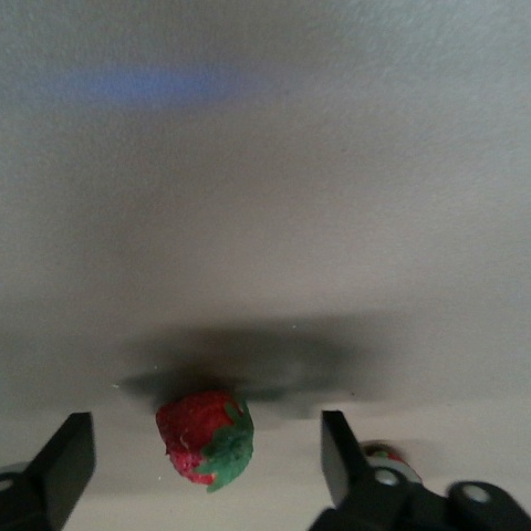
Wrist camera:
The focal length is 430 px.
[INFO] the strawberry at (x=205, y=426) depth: 144 mm.
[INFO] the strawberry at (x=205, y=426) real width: 31 mm.
